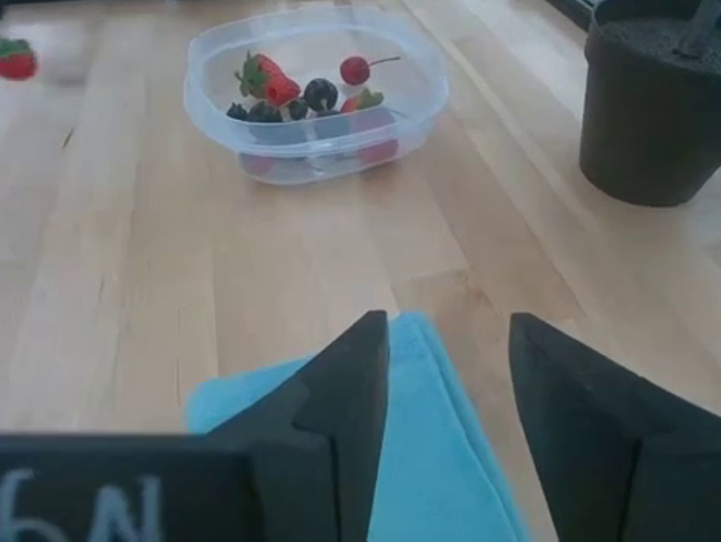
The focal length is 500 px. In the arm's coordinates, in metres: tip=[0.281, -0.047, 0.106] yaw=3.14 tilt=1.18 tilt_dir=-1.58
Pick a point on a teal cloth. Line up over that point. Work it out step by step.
Teal cloth: at (444, 501)
Going straight down, the gripper lands at: (431, 513)
Offset right in the picture ≈ 0.005 m
Offset up in the picture ≈ 0.004 m
Picture right, in the arm's axes = (cos(yaw), sin(yaw)) = (cos(3.14), sin(3.14)) = (-1.000, 0.002)
Picture up, in the arm's axes = (-sin(yaw), cos(yaw)) = (-0.002, -1.000)
Move = offset right * picture right + offset up * picture up = 0.005 * (-1.000, 0.002) + 0.004 * (-0.002, -1.000) = (-0.005, -0.004) m
Target = tip + move = (0.281, -0.047) + (-0.005, -0.004) = (0.276, -0.051) m
Length of the move = sqrt((-0.005)^2 + (-0.004)^2) = 0.006 m
Lined up before the move (within 0.02 m)? 0.006 < 0.02, so yes
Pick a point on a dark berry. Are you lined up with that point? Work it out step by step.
Dark berry: at (321, 89)
Going straight down, the gripper lands at: (431, 513)
Offset right in the picture ≈ -0.070 m
Offset up in the picture ≈ 0.287 m
Picture right, in the arm's axes = (cos(yaw), sin(yaw)) = (cos(3.14), sin(3.14)) = (-1.000, 0.002)
Picture up, in the arm's axes = (-sin(yaw), cos(yaw)) = (-0.002, -1.000)
Move = offset right * picture right + offset up * picture up = -0.070 * (-1.000, 0.002) + 0.287 * (-0.002, -1.000) = (0.069, -0.287) m
Target = tip + move = (0.281, -0.047) + (0.069, -0.287) = (0.350, -0.334) m
Length of the move = sqrt(0.069^2 + (-0.287)^2) = 0.295 m
Lined up (within 0.02 m)? 0.295 >= 0.02, so no
